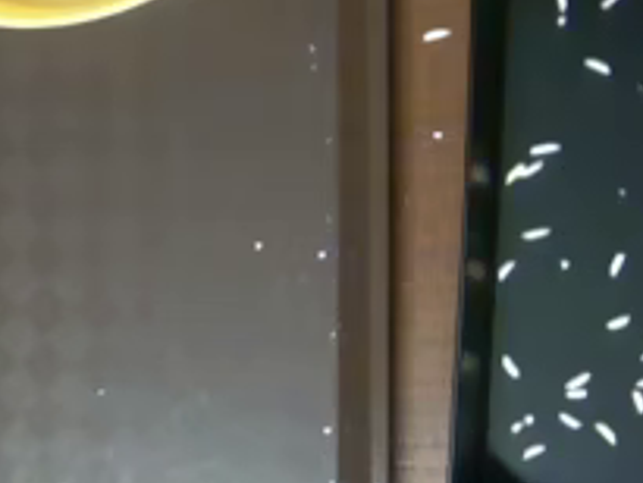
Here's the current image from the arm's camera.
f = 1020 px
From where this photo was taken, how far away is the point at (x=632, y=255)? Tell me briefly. 0.30m.
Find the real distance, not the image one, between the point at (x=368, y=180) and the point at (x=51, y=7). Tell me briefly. About 0.11m apart.
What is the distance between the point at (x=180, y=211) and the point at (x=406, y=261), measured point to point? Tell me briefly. Around 0.07m.
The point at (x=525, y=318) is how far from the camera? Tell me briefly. About 0.30m from the camera.
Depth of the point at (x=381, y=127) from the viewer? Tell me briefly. About 0.30m.
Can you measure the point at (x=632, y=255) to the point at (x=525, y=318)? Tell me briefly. ~0.03m
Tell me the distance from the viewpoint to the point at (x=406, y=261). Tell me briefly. 0.30m from the camera.
